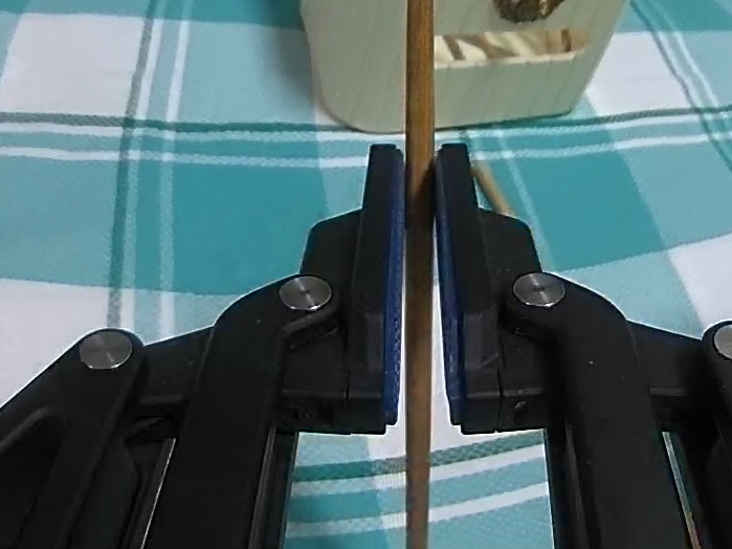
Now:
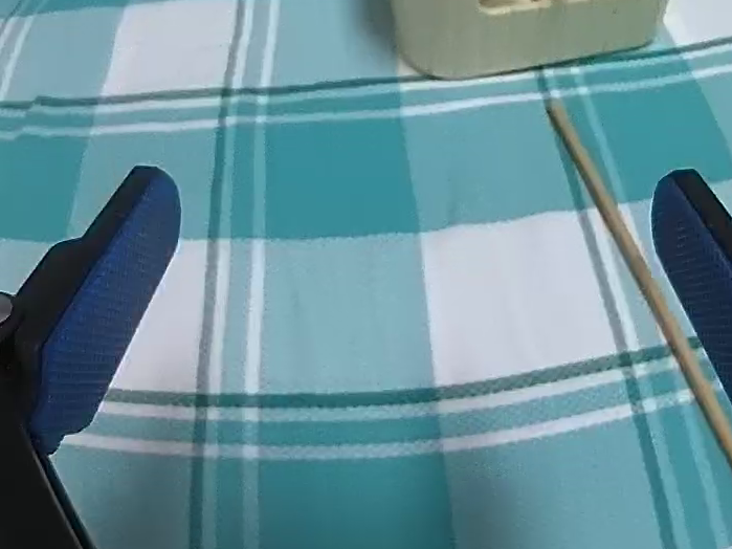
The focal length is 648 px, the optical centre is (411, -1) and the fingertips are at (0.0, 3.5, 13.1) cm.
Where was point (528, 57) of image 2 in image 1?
[453, 115]
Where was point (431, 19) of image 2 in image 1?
[359, 66]
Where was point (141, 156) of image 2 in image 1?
[33, 184]
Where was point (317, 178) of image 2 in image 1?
[227, 228]
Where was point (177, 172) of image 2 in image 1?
[73, 207]
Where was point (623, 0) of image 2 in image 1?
[557, 65]
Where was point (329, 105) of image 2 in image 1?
[241, 148]
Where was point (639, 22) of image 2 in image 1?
[566, 89]
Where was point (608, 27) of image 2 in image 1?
[537, 92]
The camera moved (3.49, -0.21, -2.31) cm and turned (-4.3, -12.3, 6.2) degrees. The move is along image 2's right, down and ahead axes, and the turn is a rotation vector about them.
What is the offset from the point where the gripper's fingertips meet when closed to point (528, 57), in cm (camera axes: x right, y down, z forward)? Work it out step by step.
Match in image 1: (453, 115)
Lens distortion: small
Without the rotation = (453, 115) rotated by (4.3, 12.3, -6.2) degrees = (606, 56)
Shift in x = 606 − 528 = 78 px
Pixels from centre = 606 − 411 = 195 px
Depth = (focal length × move right − pixels from centre × move ahead) / shift = (648 × 3.49 − 195 × (-2.31)) / 78 = (2261.52 − (-450.45)) / 78 = 2711.97 / 78 = 34.8 cm
Right of the camera = (x − centre x) × depth / focal length = (528 − 411) × 34.8 / 648 = 6.3 cm
Down from the camera = (y − centre y) × depth / focal length = (57 − (-1)) × 34.8 / 648 = 3.1 cm
From the fingertips = (right, down, depth) − fingertips = (6.3, 3.1, 34.8) − (0.0, 3.5, 13.1) = (6.3, -0.4, 21.7) cm
Between the fingers? no
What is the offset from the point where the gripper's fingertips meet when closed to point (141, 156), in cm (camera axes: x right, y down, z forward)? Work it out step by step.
Match in image 1: (33, 184)
Lens distortion: too large to triangulate
Depth by eye ≈ 31.1 cm
Right of the camera ≈ -14.1 cm
Down from the camera ≈ 8.2 cm
From the fingertips = (right, down, depth) − fingertips = (-14.1, 8.2, 31.1) − (0.0, 3.5, 13.1) = (-14.1, 4.7, 18.0) cm
Between the fingers? no
